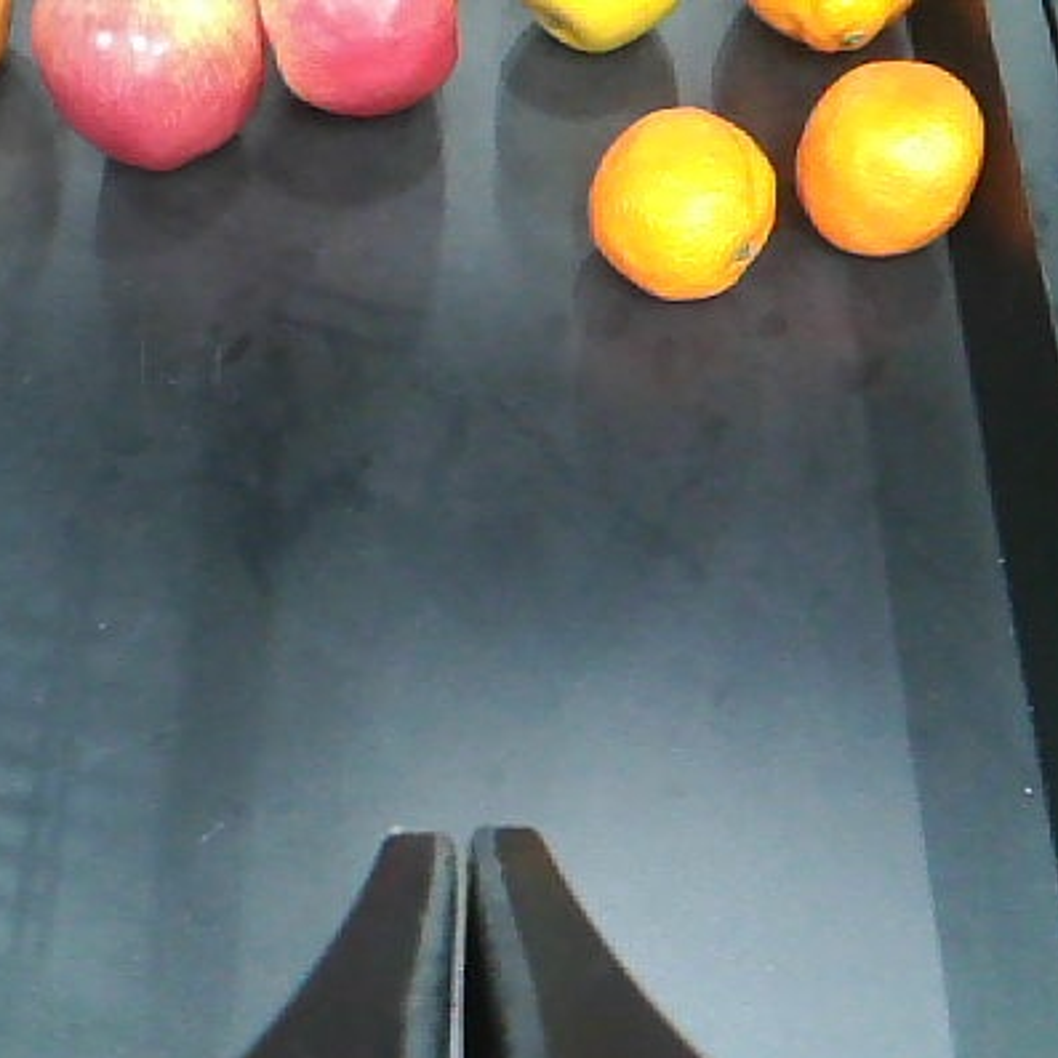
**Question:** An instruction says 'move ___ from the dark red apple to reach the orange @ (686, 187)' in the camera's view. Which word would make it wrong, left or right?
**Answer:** Left.

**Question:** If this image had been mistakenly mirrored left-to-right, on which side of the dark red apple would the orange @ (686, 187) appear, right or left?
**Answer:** Left.

